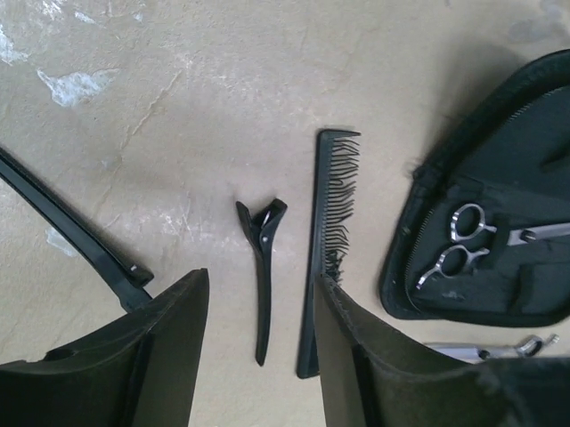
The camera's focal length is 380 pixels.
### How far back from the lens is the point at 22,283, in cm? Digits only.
18.0

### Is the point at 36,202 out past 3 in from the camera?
yes

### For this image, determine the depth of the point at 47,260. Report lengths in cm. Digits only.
18.0

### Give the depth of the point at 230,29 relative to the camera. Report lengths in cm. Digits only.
17.1

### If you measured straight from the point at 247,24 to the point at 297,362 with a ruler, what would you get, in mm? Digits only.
211

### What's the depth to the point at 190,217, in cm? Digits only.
19.7

